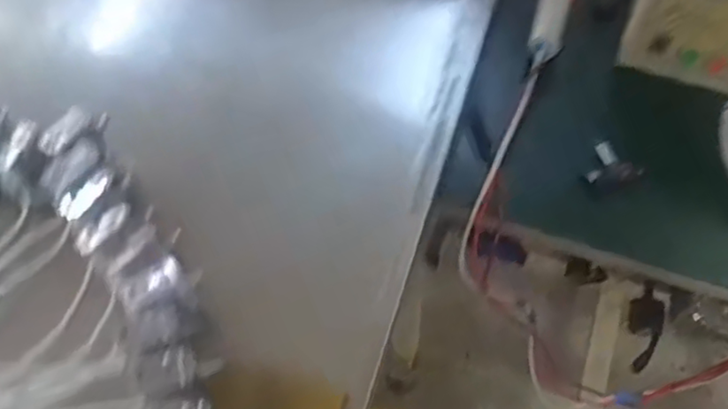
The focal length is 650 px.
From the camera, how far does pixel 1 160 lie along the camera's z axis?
0.54m

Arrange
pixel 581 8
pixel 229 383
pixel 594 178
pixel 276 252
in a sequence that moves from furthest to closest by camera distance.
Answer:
pixel 276 252 > pixel 581 8 > pixel 594 178 > pixel 229 383

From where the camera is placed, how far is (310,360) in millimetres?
796

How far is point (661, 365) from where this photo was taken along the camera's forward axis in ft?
4.17

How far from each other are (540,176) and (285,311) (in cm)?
35.5

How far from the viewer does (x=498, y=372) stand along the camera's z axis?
1226mm

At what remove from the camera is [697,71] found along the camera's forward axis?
2.169 ft

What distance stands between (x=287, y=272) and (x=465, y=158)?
0.29 metres

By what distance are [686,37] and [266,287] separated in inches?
21.47

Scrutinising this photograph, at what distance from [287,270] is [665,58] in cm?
49.8

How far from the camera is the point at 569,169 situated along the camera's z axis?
655 millimetres

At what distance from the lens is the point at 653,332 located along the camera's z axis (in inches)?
28.21

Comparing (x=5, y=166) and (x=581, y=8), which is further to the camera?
(x=581, y=8)

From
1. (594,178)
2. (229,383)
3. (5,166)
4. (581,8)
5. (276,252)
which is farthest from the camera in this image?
(276,252)

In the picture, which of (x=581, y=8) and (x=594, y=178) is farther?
(x=581, y=8)

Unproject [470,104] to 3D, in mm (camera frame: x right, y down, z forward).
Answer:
(108, -98, 651)

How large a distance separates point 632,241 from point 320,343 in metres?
0.40

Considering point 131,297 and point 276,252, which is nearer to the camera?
point 131,297

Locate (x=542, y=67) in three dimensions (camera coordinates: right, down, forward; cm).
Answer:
(18.8, -14.0, 67.5)

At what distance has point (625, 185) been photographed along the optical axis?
620mm

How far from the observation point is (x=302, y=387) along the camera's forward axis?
470mm

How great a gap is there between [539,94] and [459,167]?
0.384ft

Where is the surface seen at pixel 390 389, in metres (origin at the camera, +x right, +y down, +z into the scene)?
(0.057, 0.372, 1.269)
